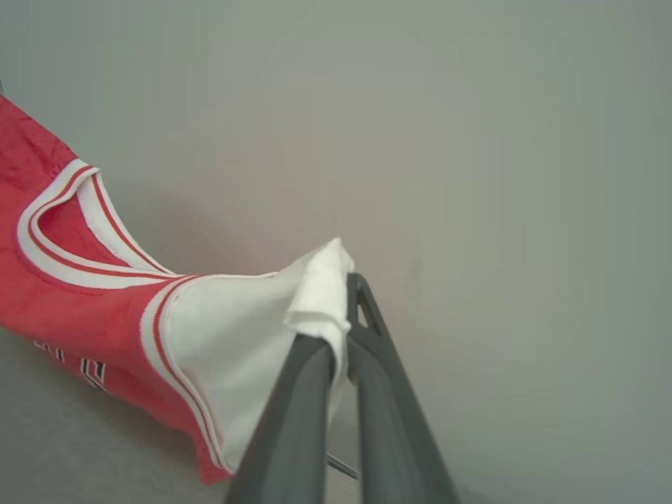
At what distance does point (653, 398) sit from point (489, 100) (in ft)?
1.039

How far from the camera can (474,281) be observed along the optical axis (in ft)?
1.085

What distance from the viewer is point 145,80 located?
1.222 ft

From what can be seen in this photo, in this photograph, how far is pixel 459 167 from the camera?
11.41 inches

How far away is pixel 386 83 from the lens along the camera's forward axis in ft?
0.930

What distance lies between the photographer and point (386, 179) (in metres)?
0.319

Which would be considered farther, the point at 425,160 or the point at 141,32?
the point at 141,32

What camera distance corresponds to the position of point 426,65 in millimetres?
267

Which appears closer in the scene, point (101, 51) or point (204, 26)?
point (204, 26)

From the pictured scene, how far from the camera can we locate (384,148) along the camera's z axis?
1.008 ft

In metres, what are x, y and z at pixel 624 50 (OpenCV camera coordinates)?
(0.188, -0.131, 0.218)

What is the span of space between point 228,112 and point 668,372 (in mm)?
482

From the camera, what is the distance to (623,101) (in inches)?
9.17

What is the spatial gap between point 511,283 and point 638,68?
18.3 cm

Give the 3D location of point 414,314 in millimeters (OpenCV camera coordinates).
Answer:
(85, 68, 374)

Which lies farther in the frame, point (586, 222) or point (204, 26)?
point (204, 26)

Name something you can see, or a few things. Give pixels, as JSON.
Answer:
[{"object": "garment", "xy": [57, 232]}]

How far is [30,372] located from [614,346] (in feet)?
1.768
